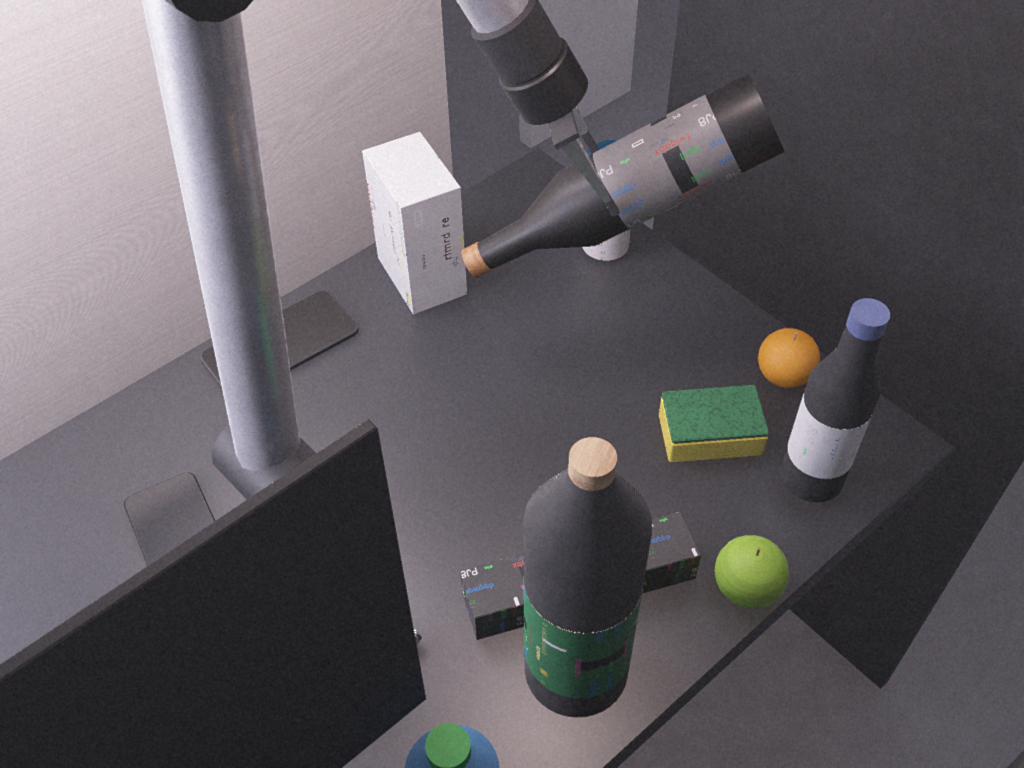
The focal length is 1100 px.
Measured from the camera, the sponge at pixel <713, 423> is 104.6 cm away.
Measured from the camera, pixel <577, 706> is 88.8 cm away.
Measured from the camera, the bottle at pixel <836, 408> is 92.6 cm away.
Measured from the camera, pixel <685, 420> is 104.9 cm away.
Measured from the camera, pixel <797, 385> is 109.8 cm away.
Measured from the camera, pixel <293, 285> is 150.5 cm away.
